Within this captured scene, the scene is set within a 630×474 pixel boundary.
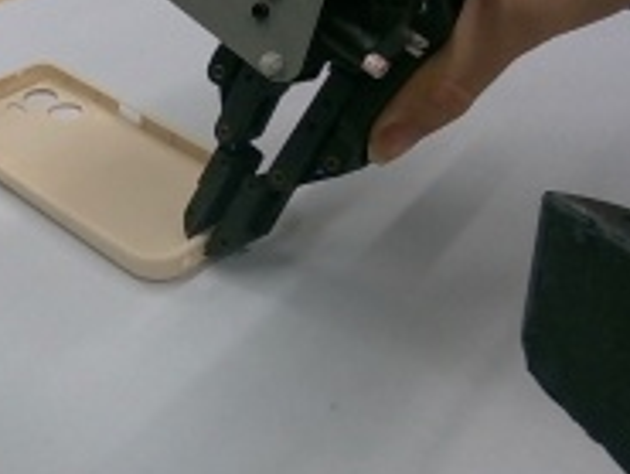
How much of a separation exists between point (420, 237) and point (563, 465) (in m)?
0.11

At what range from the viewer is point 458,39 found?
0.23 m

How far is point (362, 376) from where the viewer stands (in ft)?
0.86

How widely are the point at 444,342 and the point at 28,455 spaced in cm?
15.0

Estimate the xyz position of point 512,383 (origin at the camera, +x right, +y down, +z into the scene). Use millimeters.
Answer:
(65, 49, 272)

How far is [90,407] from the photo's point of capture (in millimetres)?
229

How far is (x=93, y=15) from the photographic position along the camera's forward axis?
0.47 m

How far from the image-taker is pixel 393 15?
21.1 cm

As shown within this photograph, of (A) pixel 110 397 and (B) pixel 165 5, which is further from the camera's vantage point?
(B) pixel 165 5

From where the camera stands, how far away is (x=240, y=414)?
0.785 ft

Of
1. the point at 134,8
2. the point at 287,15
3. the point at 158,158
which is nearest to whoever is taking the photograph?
the point at 287,15

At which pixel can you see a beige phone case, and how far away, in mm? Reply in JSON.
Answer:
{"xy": [69, 151], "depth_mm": 341}

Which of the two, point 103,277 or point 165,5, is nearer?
point 103,277

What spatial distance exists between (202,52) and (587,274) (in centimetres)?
38.8

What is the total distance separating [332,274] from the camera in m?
0.30

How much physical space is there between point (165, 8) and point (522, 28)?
33.4 cm

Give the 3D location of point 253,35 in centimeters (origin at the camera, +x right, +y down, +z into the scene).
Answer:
(-1.7, -5.4, 19.6)

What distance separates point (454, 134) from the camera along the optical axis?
406mm
